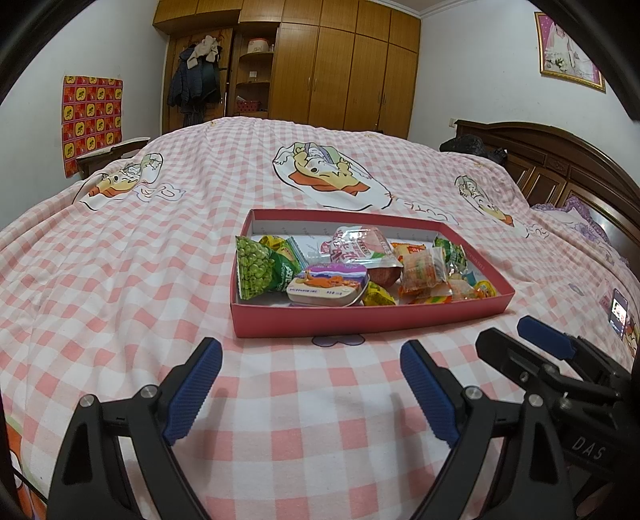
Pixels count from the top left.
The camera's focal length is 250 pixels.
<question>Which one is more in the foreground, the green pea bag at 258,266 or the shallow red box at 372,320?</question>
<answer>the shallow red box</answer>
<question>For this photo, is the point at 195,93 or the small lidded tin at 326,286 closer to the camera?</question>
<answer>the small lidded tin at 326,286</answer>
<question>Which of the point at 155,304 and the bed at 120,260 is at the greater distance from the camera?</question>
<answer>the bed at 120,260</answer>
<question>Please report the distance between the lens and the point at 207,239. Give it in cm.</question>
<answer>approximately 27.0 centimeters</answer>
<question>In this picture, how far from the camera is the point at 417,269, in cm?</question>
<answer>approximately 19.7 centimeters</answer>
